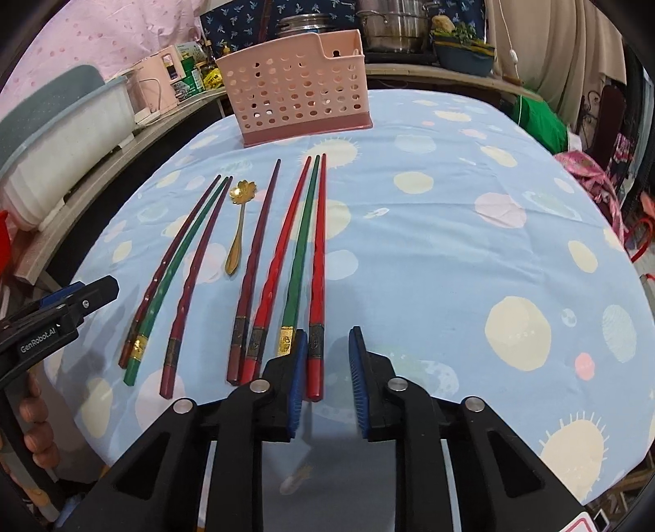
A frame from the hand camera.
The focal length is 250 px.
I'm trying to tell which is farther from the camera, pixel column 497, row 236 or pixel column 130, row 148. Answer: pixel column 130, row 148
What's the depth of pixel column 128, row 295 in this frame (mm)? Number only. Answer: 177
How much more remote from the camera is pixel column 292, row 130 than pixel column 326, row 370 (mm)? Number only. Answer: 178
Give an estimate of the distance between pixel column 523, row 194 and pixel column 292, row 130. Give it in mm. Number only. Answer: 286
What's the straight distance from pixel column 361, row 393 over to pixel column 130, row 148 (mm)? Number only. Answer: 552
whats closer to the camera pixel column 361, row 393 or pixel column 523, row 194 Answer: pixel column 361, row 393
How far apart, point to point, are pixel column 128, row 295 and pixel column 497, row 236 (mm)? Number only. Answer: 307
